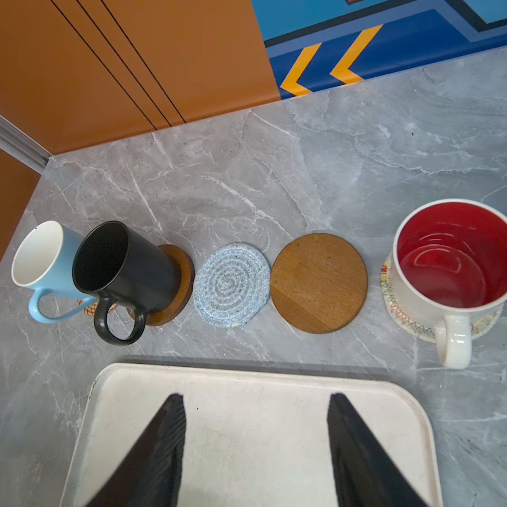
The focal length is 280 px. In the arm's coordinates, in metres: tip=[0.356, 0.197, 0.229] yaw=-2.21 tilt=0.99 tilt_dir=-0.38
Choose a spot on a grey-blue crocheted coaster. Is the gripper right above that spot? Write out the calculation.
Grey-blue crocheted coaster: pixel (230, 286)
Spot straight below the gripper: (338, 403)
Offset right in the picture ~ -0.116 m
Offset up in the picture ~ 0.124 m
Picture right, in the arm's axes = (cos(yaw), sin(yaw)) = (cos(-2.21), sin(-2.21)) = (-0.597, -0.803)
Picture up, in the arm's axes = (-sin(yaw), cos(yaw)) = (0.803, -0.597)
Move = offset right * picture right + offset up * picture up = -0.116 * (-0.597, -0.803) + 0.124 * (0.803, -0.597) = (0.169, 0.019) m
Goal = tip + move = (0.356, 0.197) + (0.169, 0.019) = (0.525, 0.216) m
Length of the move = sqrt(0.169**2 + 0.019**2) = 0.170 m
Lined up (within 0.02 m)? 0.170 >= 0.02, so no
